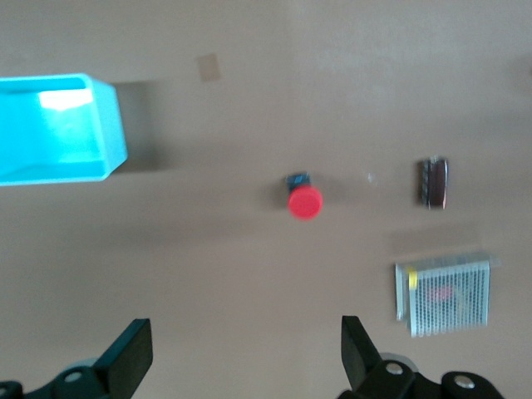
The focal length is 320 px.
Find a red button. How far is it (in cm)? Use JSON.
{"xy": [305, 199], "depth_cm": 35.2}
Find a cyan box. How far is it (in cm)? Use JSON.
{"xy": [61, 132], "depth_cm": 40.2}
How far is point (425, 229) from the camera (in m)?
0.45
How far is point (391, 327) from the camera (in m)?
0.50
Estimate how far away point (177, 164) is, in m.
0.42
